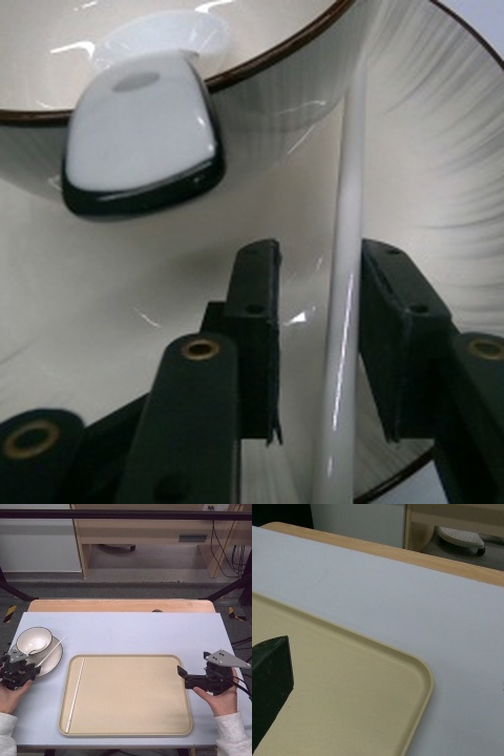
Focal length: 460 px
sensor-to-thin white chopstick @ (345, 305) distance:
80 millimeters
farther from camera (the point at (32, 177) vs the point at (116, 303)):
the point at (116, 303)
farther from viewpoint the point at (284, 89) vs the point at (124, 291):
the point at (124, 291)
